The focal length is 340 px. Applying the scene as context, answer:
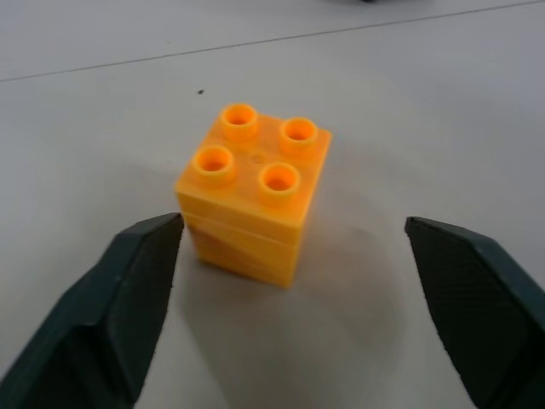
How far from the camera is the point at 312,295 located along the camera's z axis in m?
0.10

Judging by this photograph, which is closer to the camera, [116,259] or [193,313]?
[116,259]

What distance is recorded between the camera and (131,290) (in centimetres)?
6.4

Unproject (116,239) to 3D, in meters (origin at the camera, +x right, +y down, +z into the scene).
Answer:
(-0.035, 0.007, 0.074)

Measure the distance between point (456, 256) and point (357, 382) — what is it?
0.04 meters

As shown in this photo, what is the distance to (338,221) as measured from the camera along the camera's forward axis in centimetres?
11.5

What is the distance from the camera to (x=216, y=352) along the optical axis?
3.65 inches

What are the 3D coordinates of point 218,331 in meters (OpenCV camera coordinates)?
(-0.016, 0.036, 0.096)

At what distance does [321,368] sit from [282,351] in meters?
0.01

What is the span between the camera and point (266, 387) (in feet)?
0.29

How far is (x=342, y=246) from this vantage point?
110 millimetres

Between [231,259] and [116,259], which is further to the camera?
[231,259]

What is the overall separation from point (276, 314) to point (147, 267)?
4.3cm

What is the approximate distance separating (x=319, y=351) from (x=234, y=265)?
1.38 inches

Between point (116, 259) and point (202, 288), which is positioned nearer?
point (116, 259)

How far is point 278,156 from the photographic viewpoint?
9.3 centimetres

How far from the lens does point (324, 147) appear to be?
9.4 cm
